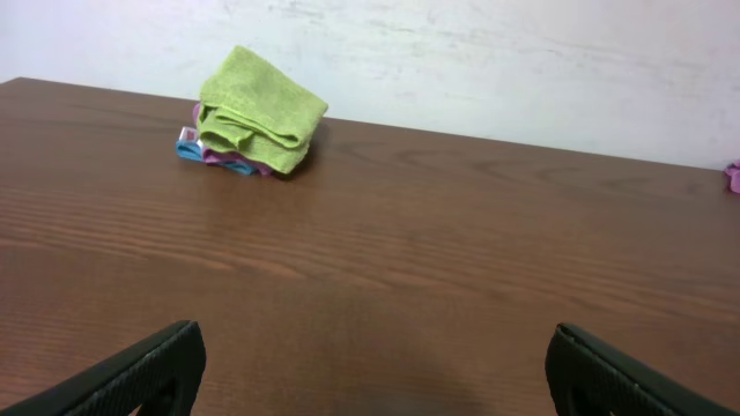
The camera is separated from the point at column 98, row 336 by 25.5 cm.
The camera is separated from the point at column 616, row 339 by 31.2 cm.
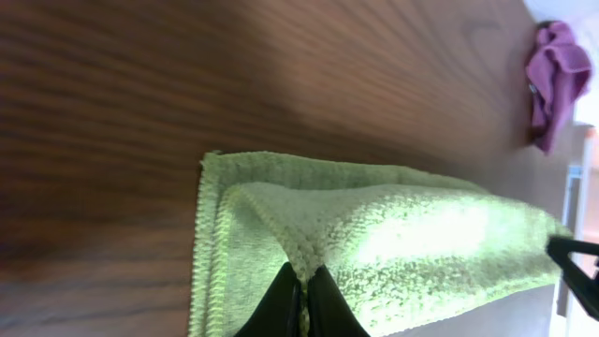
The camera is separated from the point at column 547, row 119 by 47.7 cm.
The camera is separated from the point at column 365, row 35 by 18.9 cm.
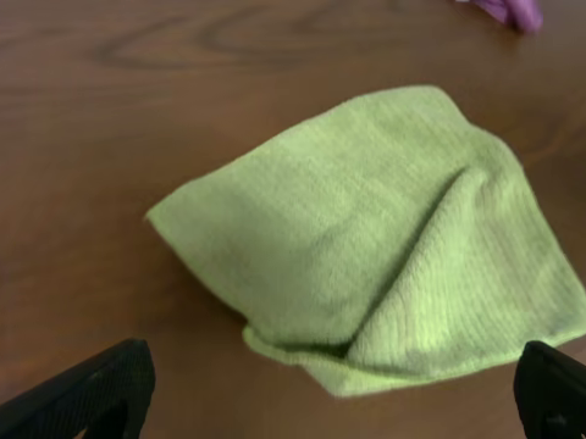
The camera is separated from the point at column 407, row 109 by 36.5 cm.
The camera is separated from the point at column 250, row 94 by 36.2 cm.
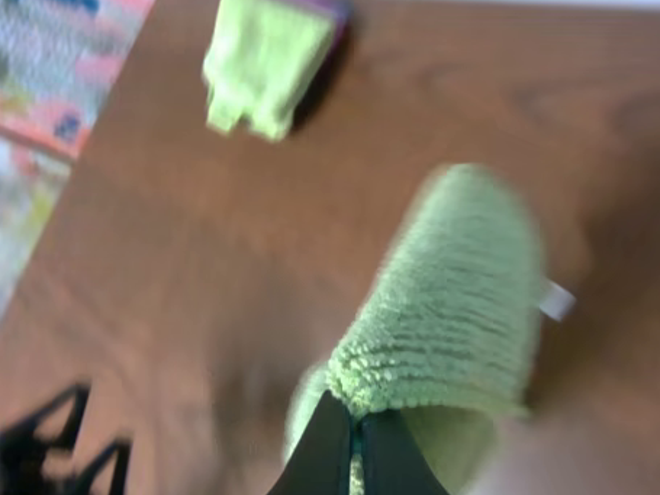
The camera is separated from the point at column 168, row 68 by 78.4 cm.
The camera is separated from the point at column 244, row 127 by 65.3 cm.
